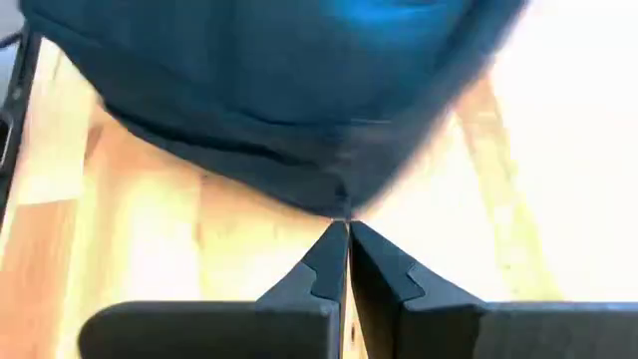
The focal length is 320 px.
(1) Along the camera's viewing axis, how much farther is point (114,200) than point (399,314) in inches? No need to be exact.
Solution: about 6 inches
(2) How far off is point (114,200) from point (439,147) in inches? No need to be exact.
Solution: about 9 inches
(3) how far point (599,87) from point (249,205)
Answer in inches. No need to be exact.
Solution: about 10 inches
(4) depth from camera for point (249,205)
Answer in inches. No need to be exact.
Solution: about 8 inches
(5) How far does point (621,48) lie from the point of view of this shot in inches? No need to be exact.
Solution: about 9 inches
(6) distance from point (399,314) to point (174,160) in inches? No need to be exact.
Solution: about 8 inches
